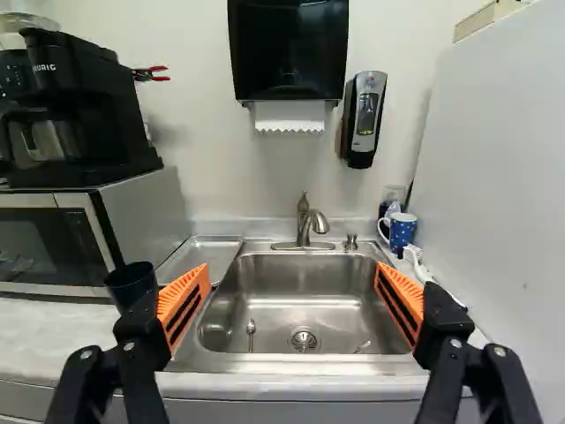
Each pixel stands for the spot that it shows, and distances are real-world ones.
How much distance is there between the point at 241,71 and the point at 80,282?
0.695 metres

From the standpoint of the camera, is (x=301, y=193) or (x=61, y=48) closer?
(x=61, y=48)

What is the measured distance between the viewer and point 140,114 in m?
0.637

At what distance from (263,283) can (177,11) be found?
3.211 feet

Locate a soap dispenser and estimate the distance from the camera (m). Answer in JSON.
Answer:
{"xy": [364, 119], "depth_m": 0.687}

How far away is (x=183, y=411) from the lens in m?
0.423

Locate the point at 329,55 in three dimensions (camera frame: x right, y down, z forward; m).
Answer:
(0.094, -0.418, 0.520)

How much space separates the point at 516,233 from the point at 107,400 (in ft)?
2.055

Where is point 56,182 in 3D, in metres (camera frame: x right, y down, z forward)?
(-0.595, -0.103, 0.518)

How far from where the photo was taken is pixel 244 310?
79.8 centimetres

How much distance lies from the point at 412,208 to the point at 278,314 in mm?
652

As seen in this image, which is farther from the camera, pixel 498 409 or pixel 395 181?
pixel 395 181

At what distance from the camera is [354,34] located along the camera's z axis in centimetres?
66.8

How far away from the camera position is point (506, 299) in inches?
16.93

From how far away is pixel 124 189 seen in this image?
0.546 m

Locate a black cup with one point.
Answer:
(130, 282)

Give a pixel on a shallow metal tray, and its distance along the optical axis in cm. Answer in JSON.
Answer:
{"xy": [204, 254], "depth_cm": 81.6}

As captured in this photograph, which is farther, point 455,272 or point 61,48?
point 455,272

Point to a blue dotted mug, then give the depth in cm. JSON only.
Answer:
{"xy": [403, 232], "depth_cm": 75.8}

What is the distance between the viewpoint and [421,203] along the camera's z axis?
0.747 meters

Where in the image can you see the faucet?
(308, 223)

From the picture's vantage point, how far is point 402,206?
84.4 cm

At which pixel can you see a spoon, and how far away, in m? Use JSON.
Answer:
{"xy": [251, 334], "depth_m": 0.733}
